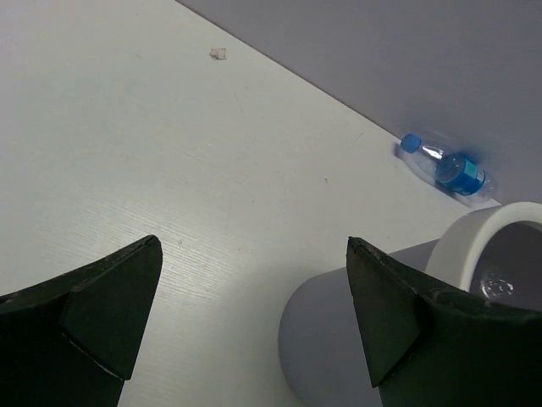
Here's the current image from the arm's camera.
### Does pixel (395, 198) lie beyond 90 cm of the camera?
No

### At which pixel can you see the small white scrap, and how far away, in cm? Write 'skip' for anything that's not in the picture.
(218, 55), 52.3 cm

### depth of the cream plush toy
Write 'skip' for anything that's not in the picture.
skip

